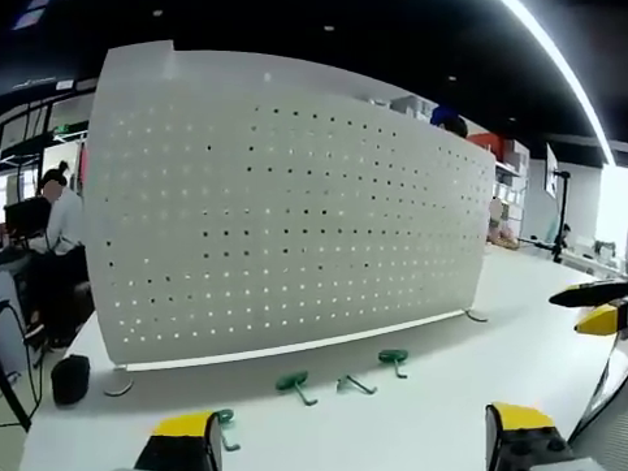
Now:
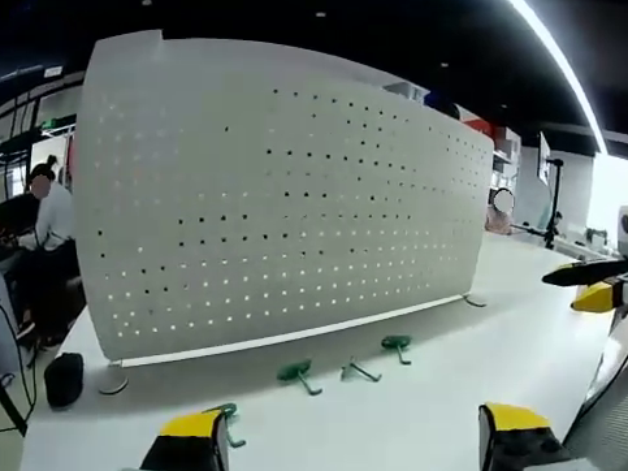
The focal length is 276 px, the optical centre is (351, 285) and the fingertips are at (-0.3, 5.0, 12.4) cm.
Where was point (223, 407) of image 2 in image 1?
[221, 412]
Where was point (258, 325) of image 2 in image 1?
[258, 337]
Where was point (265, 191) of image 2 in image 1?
[267, 208]
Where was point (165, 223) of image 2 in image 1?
[171, 235]
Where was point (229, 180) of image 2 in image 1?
[232, 195]
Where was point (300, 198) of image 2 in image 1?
[301, 215]
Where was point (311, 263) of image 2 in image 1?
[311, 278]
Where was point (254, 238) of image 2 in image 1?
[255, 253]
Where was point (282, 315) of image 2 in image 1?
[282, 327]
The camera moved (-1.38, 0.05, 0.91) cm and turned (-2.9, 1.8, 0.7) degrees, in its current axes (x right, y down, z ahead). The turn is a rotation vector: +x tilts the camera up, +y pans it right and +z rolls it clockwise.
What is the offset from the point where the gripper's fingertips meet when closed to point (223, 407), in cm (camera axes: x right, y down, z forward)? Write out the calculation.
Match in image 1: (221, 412)
Lens distortion: too large to triangulate
Depth ≈ 22.9 cm
Right of the camera ≈ -12.4 cm
Down from the camera ≈ 11.9 cm
Offset = (right, down, depth) − fingertips = (-12.4, 11.9, 22.9) − (-0.3, 5.0, 12.4) = (-12.1, 6.9, 10.5) cm
Between the fingers? no
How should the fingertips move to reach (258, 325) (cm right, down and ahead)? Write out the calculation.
Match in image 1: (258, 337)
Lens distortion: small
With the camera's turn undone = (258, 337) rotated by (2.9, -1.8, -0.7) degrees = (250, 324)
Disparity in x = 250 − 258 = -8 px, too small to triangulate
Depth ≈ 35.8 cm
Right of the camera ≈ -12.7 cm
Down from the camera ≈ 5.5 cm
Offset = (right, down, depth) − fingertips = (-12.7, 5.5, 35.8) − (-0.3, 5.0, 12.4) = (-12.4, 0.5, 23.4) cm
Between the fingers? no
